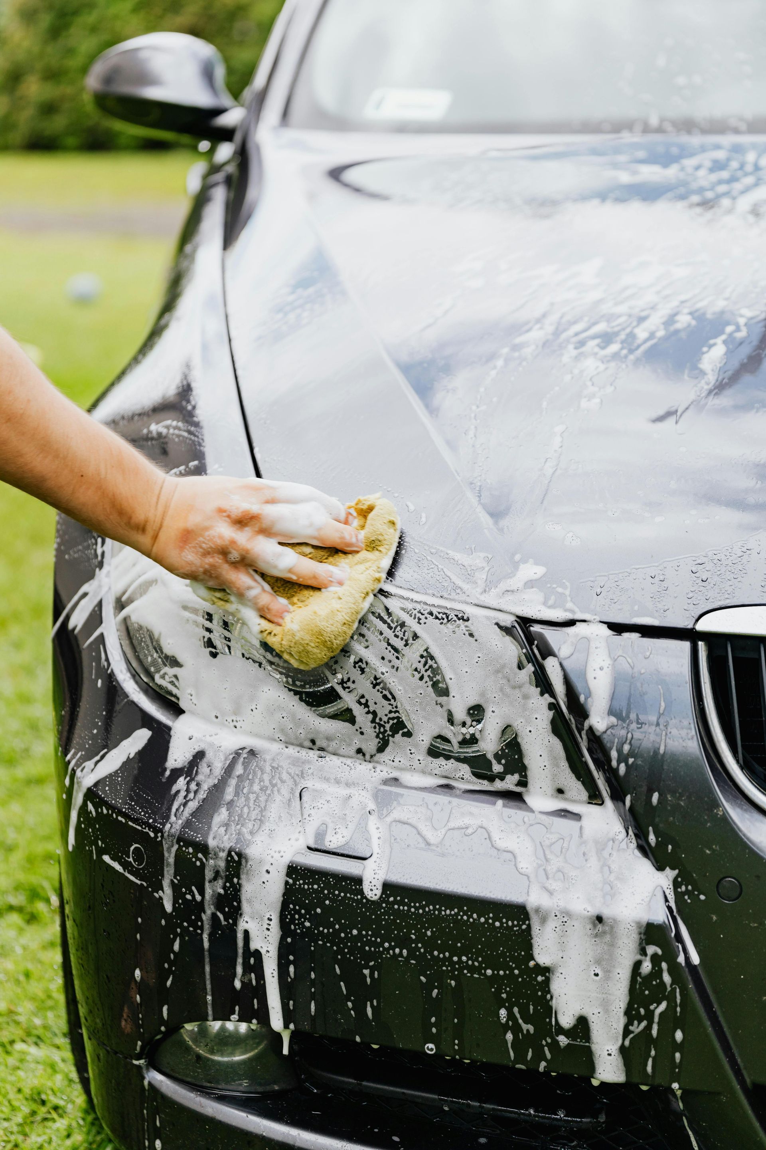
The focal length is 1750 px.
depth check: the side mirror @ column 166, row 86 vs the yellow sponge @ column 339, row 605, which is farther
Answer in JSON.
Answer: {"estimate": "side mirror"}
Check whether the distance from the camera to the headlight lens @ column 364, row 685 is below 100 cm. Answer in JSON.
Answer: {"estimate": false}
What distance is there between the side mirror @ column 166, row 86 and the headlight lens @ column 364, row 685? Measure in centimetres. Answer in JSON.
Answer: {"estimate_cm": 129}
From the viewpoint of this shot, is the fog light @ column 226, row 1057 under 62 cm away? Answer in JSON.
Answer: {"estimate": false}
